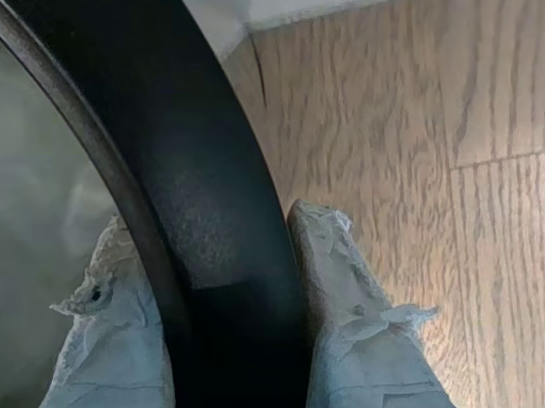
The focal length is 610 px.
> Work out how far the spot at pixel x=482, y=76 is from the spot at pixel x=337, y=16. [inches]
That's roughly 4.7 inches.
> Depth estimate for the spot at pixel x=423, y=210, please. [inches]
The camera is 20.2 inches from the spot at pixel x=423, y=210.
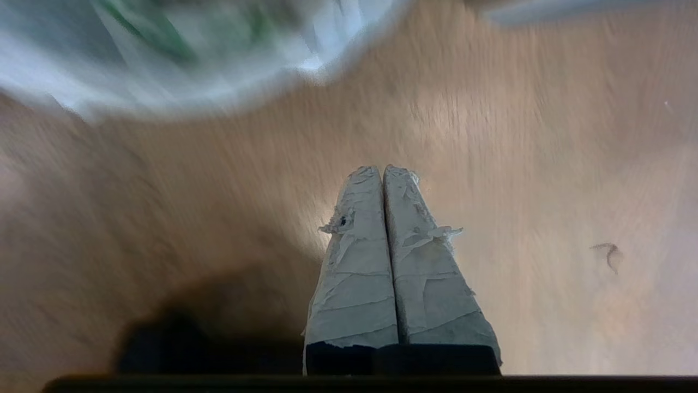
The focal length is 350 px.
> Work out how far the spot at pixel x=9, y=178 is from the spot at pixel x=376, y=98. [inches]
That's roughly 18.0 inches.
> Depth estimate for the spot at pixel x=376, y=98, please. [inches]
The camera is 18.6 inches from the spot at pixel x=376, y=98.
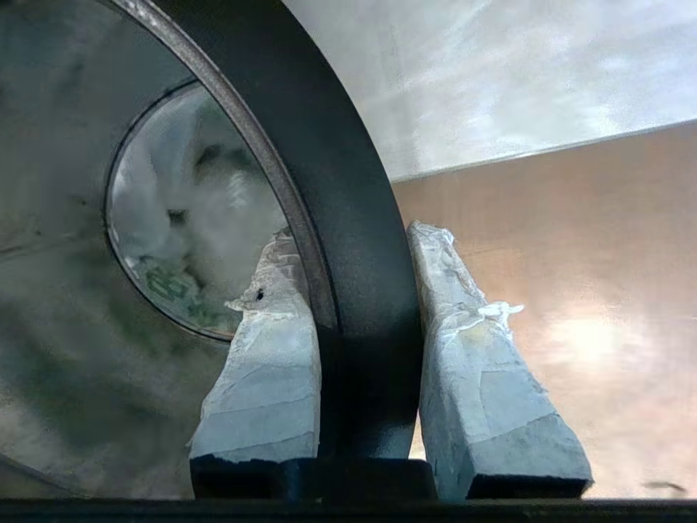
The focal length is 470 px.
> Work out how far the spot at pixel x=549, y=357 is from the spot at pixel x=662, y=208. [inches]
That's roughly 9.3 inches.
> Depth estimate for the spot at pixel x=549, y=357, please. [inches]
The camera is 26.3 inches from the spot at pixel x=549, y=357.
